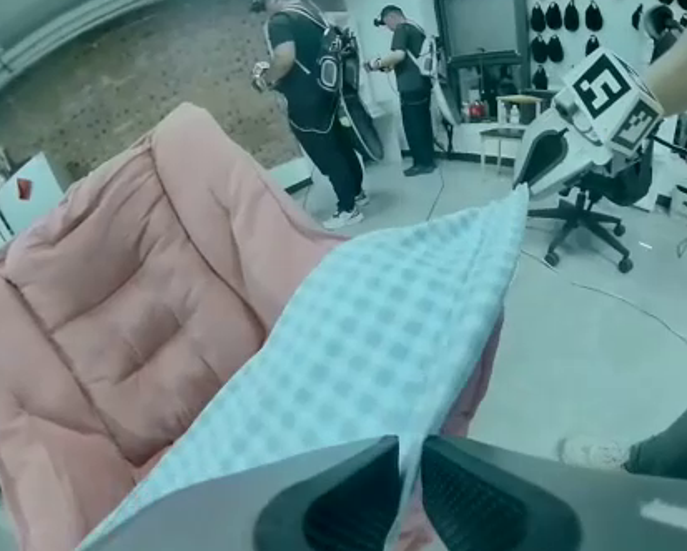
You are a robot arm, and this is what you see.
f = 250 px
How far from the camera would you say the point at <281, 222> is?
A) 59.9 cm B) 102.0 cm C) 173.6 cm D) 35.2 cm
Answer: D)
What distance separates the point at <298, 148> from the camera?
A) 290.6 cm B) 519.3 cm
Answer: A)
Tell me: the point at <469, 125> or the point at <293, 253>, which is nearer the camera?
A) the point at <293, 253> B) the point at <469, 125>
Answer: A)
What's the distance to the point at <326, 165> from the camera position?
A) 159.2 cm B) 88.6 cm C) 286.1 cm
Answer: A)
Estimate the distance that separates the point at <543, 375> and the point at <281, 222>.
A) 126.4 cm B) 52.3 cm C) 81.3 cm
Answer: C)
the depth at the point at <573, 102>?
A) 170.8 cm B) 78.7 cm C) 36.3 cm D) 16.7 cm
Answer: D)
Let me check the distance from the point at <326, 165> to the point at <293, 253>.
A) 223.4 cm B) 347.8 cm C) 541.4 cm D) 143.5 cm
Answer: D)
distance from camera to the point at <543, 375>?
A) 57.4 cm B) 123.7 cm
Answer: A)
